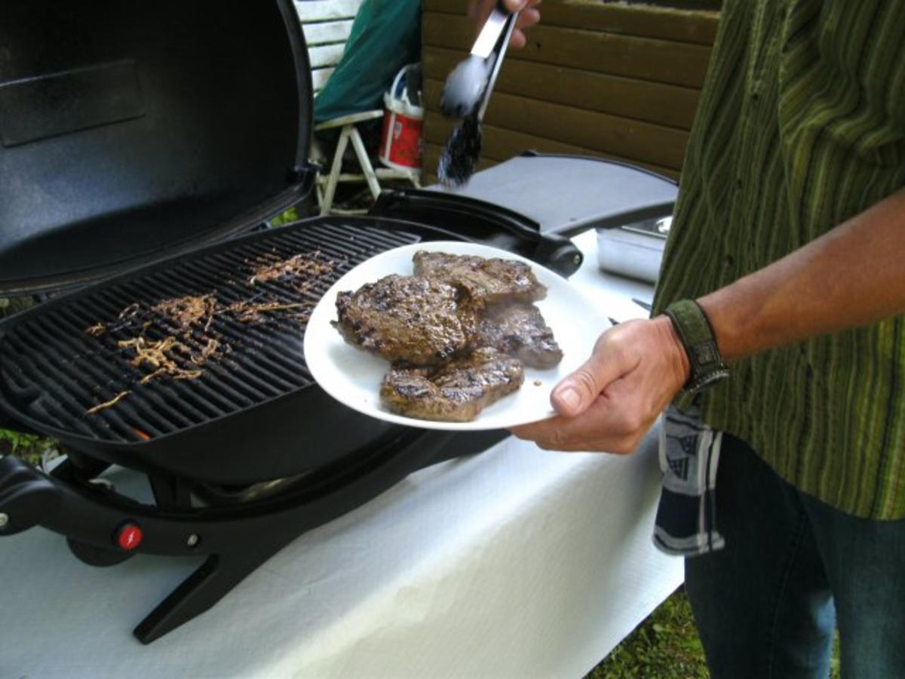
- dist the grilled steak at pixel (451, 388) to the white oval plate at pixel (370, 368): 0.09 m
- lens-to-white bucket at pixel (401, 126) distance: 3.44 m
- depth reading for the blue plaid towel at pixel (688, 485): 1.28 m
- the point at (480, 576)-the grilled steak at pixel (451, 388) closer to camera: The grilled steak at pixel (451, 388)
- the point at (273, 139) z distance from camera: 1.44 m
- depth at the white oval plate at pixel (370, 368): 1.10 m
- viewer distance to the point at (513, 128): 3.21 m
- the blue plaid towel at pixel (688, 485) distance from the white bucket at pixel (401, 126): 2.33 m
